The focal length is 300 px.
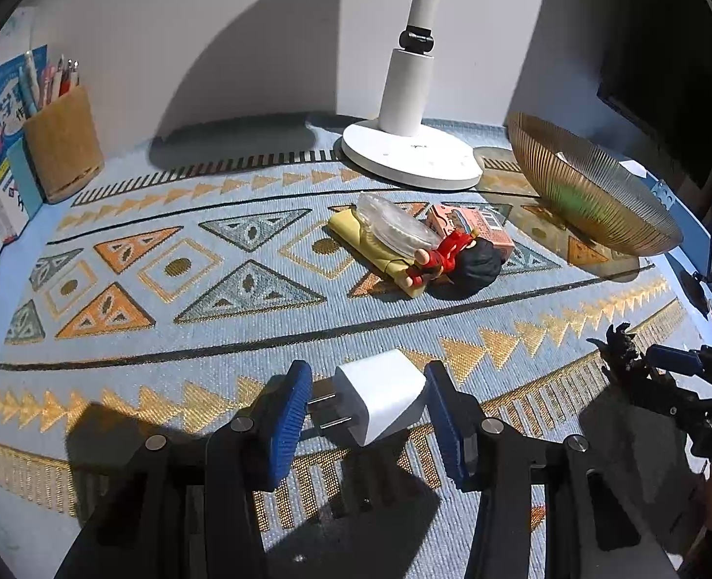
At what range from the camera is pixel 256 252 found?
18.3cm

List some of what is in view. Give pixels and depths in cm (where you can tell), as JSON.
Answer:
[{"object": "clear case", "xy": [393, 226]}, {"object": "white wall charger", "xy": [381, 404], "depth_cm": 9.6}, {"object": "pink box", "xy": [471, 224]}, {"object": "cork pen holder", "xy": [63, 145]}]

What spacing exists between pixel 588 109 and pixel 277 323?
645mm

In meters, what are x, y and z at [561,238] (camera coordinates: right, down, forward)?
(0.204, -0.051, 0.245)

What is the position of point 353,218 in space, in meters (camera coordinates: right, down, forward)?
(-0.002, -0.047, 0.195)

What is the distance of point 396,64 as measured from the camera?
0.801 ft

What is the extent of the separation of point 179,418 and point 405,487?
104mm

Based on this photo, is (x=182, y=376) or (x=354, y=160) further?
(x=354, y=160)

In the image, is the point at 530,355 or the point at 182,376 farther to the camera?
the point at 530,355

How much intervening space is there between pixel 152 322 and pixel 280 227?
107mm

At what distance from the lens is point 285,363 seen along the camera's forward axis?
0.450 feet

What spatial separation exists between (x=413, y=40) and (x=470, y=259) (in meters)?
0.245

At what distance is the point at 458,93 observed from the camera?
1.114 feet

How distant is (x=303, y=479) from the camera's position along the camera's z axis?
103 millimetres

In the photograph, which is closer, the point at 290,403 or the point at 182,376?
the point at 290,403

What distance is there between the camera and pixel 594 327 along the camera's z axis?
17.3 cm

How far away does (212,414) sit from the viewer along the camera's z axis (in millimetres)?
115

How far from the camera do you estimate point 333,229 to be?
19.8 centimetres
